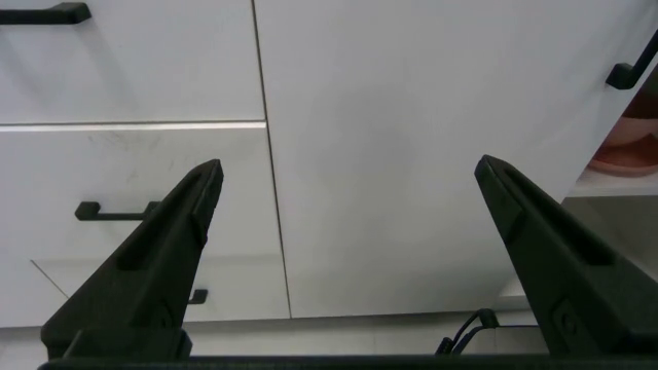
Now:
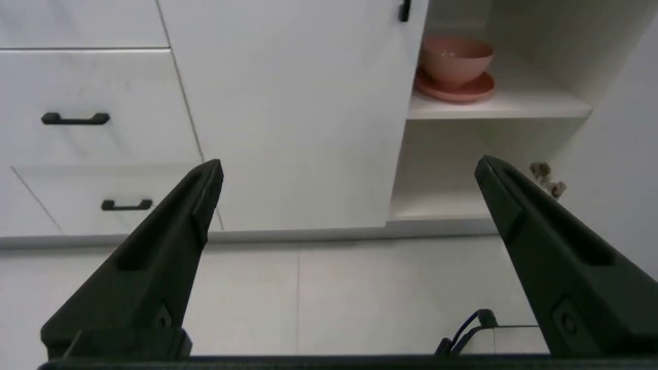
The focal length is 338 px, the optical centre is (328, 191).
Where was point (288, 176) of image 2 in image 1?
[391, 264]
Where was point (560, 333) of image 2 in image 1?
on the gripper
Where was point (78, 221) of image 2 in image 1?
hidden
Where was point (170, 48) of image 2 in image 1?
[265, 122]
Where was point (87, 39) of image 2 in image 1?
[148, 110]
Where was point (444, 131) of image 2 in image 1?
hidden
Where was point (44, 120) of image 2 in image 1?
[78, 215]
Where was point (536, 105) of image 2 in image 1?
out of view
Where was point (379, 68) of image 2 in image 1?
[556, 143]
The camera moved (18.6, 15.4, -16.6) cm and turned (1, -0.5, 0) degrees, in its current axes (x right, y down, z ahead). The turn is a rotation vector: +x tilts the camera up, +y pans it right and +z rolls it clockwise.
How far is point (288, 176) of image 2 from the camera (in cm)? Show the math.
Same point in image 1: (391, 264)
Lens distortion: small
With the camera's turn undone = (391, 264) rotated by (-1, 0.5, 0) degrees = (394, 270)
Shift in x = 394 − 288 = 106 px
Pixels from centre = 394 − 328 = 66 px
Depth = (focal length × move right − pixels from centre × move ahead) ÷ shift = (338 × 18.6 − 66 × (-16.6)) ÷ 106 = (6286.8 − (-1095.6)) ÷ 106 = 7382.4 ÷ 106 = 69.6 cm
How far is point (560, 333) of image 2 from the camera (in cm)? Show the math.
Same point in image 1: it moves with the camera, so can't triangulate
Depth ≈ 8.6 cm
